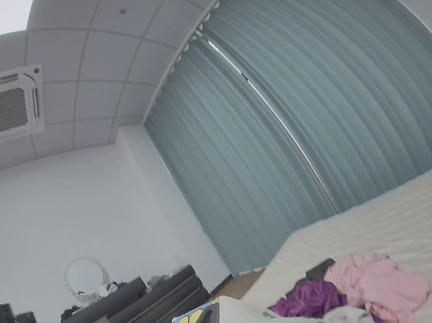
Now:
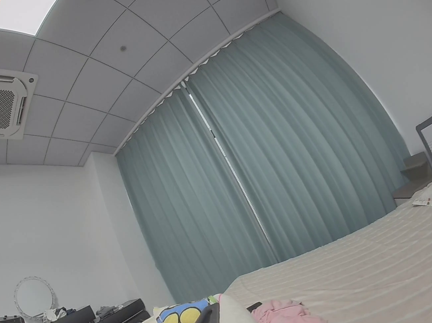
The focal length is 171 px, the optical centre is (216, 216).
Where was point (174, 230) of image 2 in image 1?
[217, 190]
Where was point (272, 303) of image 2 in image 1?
[353, 258]
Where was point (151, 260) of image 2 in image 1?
[197, 225]
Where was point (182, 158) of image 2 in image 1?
[214, 110]
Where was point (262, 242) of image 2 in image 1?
[317, 192]
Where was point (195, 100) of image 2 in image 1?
[217, 46]
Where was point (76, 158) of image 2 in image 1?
[105, 137]
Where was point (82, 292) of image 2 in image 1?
[132, 263]
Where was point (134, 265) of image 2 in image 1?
[179, 232]
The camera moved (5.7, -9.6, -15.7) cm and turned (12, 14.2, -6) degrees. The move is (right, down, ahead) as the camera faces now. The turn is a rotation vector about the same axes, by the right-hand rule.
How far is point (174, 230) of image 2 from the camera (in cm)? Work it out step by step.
In image 1: (217, 190)
Lens distortion: small
With the camera's turn undone = (217, 190) rotated by (-12, -14.2, 6) degrees = (175, 224)
Shift in y = 224 - 230 = -6 px, too small to triangulate
Depth by eye ≈ 218.5 cm
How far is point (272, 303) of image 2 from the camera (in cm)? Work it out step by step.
In image 1: (353, 258)
Lens distortion: too large to triangulate
Depth by eye ≈ 64.3 cm
